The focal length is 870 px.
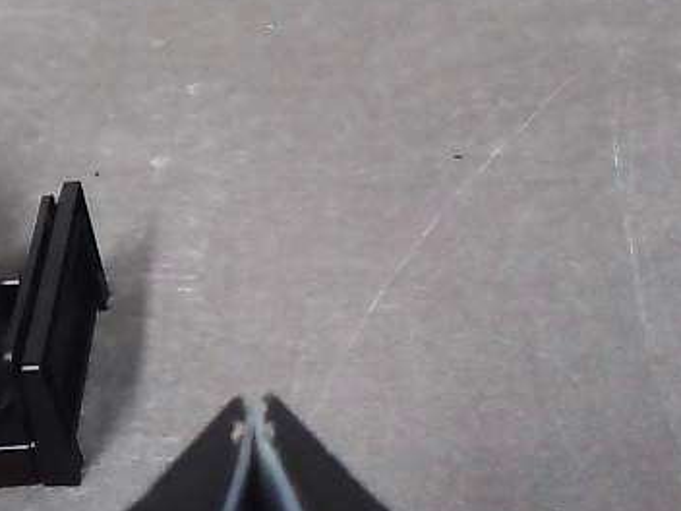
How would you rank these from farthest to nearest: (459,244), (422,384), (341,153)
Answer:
(341,153)
(459,244)
(422,384)

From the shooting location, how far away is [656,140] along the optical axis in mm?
556

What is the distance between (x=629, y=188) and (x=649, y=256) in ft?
0.187

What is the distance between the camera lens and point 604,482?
381 millimetres

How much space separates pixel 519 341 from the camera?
1.434ft

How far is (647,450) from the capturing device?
39.4cm

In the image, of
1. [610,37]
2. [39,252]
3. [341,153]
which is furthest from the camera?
[610,37]

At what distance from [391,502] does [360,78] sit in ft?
1.083

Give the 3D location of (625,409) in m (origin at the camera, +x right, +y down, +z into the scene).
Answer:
(0.128, 0.069, 0.409)

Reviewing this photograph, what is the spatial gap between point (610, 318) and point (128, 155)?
0.989 feet

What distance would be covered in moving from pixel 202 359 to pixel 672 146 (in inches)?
12.56

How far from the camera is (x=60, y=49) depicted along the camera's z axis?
64.2 centimetres

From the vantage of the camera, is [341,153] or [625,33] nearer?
[341,153]

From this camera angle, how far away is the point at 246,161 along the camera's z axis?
0.543 meters

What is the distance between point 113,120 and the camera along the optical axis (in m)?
0.575

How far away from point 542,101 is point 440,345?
227 millimetres

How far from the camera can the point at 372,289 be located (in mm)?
462

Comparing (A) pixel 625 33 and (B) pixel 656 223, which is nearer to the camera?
(B) pixel 656 223

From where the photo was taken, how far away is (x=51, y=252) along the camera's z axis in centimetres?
37.1

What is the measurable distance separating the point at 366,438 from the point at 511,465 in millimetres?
63

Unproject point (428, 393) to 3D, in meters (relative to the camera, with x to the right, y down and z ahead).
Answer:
(0.041, 0.065, 0.413)

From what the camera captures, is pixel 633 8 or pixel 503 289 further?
pixel 633 8

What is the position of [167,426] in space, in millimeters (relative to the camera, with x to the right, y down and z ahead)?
(-80, 79, 398)
